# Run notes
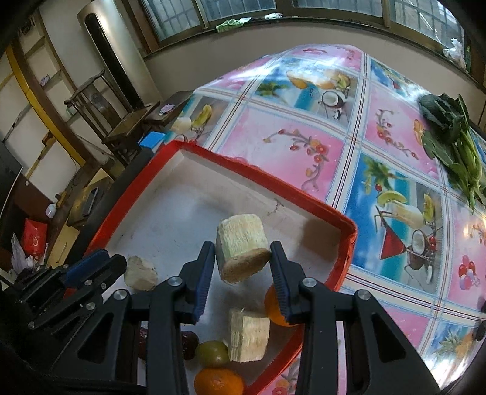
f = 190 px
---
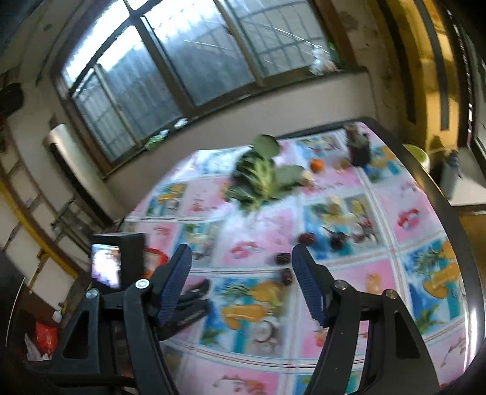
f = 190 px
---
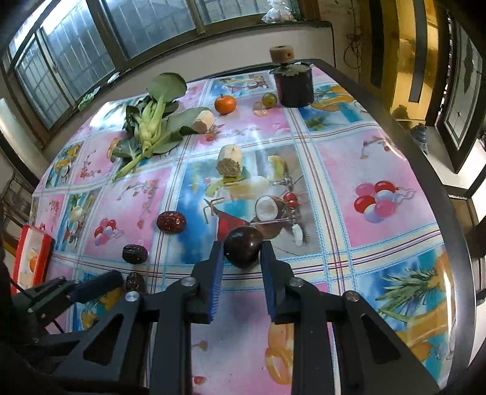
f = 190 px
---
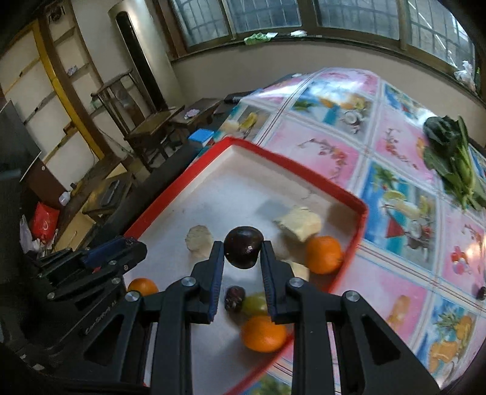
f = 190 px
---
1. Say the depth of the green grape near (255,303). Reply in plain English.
Estimated at 13.0 cm.
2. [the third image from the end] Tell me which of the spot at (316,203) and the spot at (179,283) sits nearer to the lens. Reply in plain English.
Pretty sure it's the spot at (179,283).
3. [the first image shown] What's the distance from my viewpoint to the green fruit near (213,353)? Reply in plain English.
Its depth is about 9.1 cm.
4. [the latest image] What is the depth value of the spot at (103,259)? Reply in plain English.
It's 12.8 cm away.
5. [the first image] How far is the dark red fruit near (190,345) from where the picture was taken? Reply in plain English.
That's 9.8 cm.
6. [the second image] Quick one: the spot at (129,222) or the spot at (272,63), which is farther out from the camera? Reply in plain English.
The spot at (272,63) lies farther out.
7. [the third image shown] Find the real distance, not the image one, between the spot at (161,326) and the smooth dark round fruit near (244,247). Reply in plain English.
Close to 6.6 cm.
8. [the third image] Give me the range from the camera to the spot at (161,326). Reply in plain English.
Somewhere near 4.9 cm.
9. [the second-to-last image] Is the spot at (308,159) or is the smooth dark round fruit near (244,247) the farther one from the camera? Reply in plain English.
The spot at (308,159) sits farther back.
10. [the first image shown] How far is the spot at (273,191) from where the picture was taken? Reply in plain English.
Maybe 14.6 cm.
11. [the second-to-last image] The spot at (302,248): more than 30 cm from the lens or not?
nope
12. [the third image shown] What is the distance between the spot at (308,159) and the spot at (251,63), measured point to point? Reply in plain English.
97.5 cm or so.
